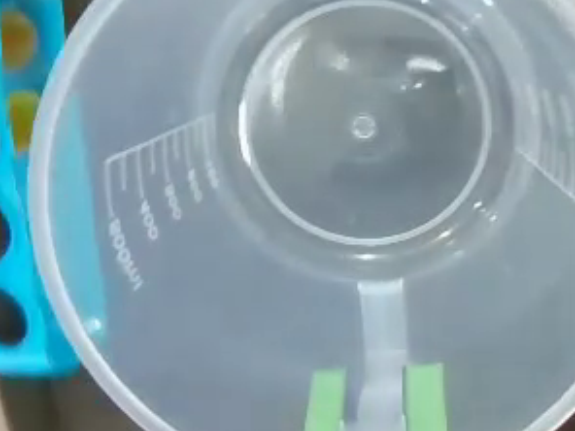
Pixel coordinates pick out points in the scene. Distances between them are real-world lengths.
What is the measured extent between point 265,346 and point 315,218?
66 millimetres

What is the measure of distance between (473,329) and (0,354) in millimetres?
223

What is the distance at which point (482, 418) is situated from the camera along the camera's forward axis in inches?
4.61

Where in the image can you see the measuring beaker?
[360, 136]

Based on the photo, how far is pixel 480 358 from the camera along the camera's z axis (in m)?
0.14

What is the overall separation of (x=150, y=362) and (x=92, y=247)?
2.2 cm

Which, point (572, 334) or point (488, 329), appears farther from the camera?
point (488, 329)

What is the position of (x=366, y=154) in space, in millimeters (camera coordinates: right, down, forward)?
(22, -17, 199)

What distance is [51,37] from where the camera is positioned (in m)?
0.30

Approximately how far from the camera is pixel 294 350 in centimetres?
15.0

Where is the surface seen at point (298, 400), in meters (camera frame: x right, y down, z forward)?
(0.002, 0.036, 0.134)

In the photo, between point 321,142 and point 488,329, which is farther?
point 321,142

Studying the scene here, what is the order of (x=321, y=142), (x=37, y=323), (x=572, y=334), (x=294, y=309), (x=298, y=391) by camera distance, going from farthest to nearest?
(x=37, y=323)
(x=321, y=142)
(x=294, y=309)
(x=298, y=391)
(x=572, y=334)

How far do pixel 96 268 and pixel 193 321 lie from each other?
0.093 ft

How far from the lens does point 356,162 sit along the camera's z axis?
0.20m

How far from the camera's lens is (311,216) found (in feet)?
0.67

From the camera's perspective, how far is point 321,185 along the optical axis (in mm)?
203

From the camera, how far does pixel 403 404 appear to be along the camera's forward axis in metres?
0.13
